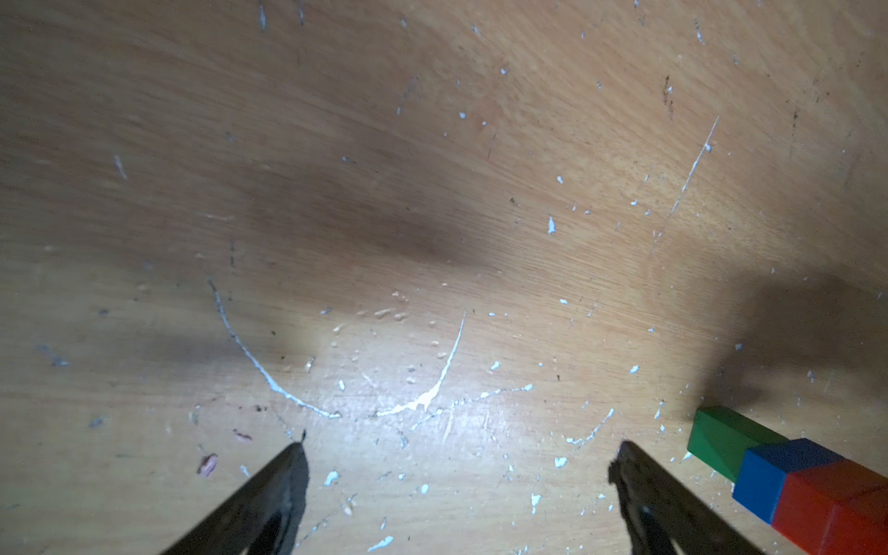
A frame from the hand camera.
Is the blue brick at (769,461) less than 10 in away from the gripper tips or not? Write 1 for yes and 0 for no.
1
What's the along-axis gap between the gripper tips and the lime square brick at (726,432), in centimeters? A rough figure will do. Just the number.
8
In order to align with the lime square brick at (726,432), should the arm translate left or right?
right
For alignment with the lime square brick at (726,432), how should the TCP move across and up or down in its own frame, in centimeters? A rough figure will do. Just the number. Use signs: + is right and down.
[18, 9]
